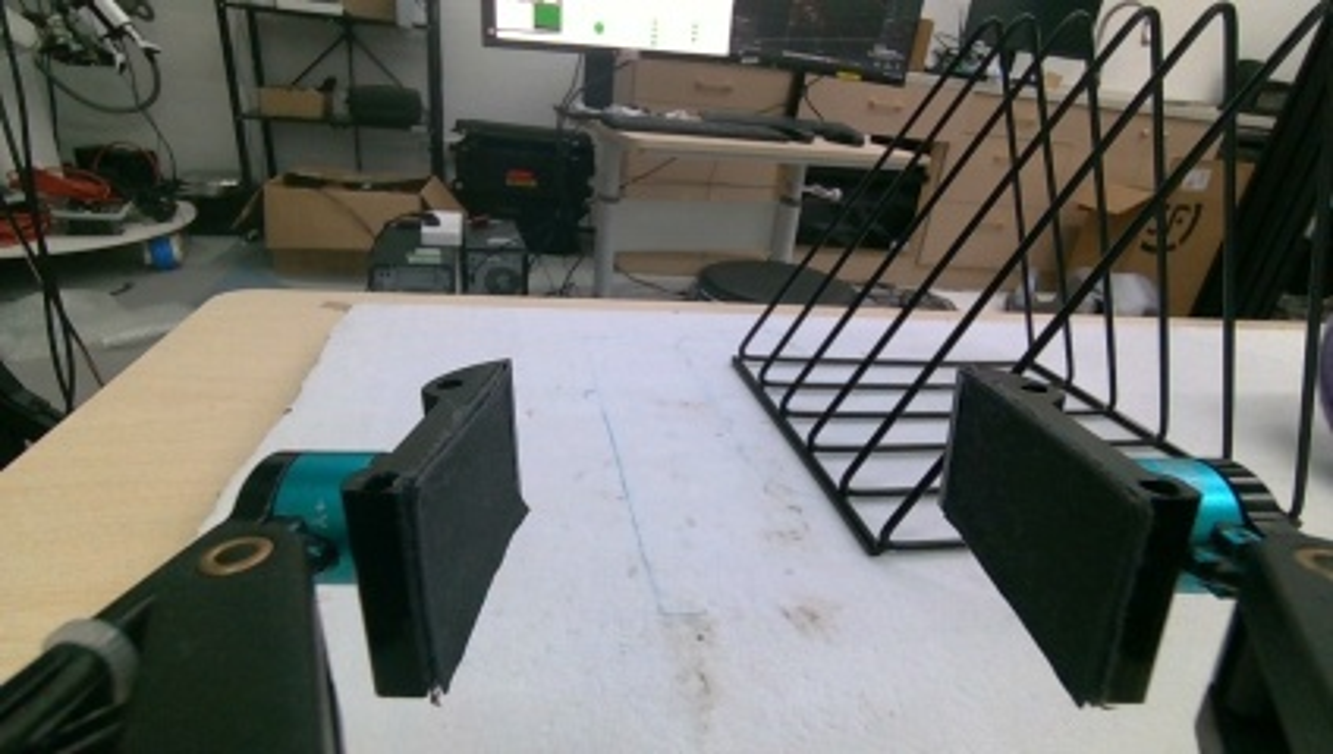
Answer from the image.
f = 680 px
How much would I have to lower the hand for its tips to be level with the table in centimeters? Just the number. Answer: 9.1
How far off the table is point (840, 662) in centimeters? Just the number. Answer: 0.0
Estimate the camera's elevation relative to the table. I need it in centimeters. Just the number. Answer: 14.2
